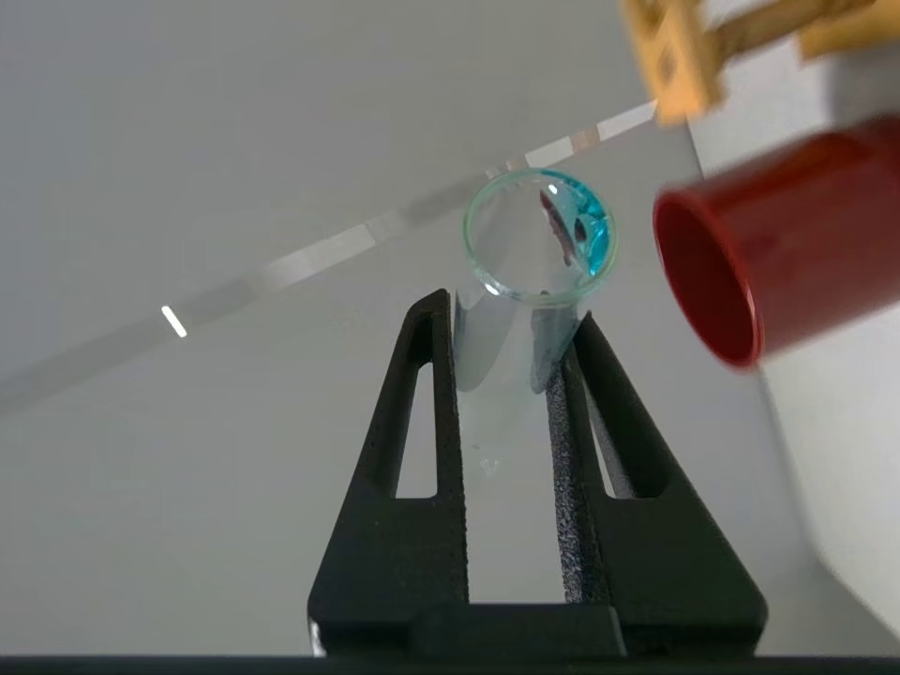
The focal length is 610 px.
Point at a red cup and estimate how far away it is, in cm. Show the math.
Position in the image: (802, 237)
Opposite edges: (784, 147), (858, 316)
Apparent span = √((858 - 784)² + (316 - 147)²) = 184 px
Actual span ≈ 7.0 cm
Depth = focal length · actual span / apparent span = 610 · 7.0 / 184 = 23.2 cm
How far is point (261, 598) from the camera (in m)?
0.495
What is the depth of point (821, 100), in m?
0.273
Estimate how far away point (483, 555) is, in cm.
49.9
